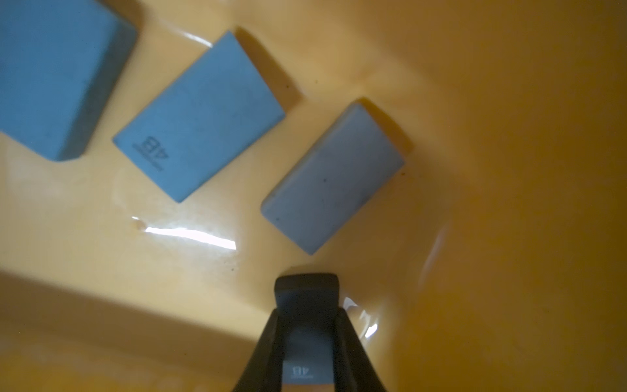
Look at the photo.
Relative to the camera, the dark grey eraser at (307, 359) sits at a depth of 9 cm.
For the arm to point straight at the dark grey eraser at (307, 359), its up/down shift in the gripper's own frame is 1 cm down.
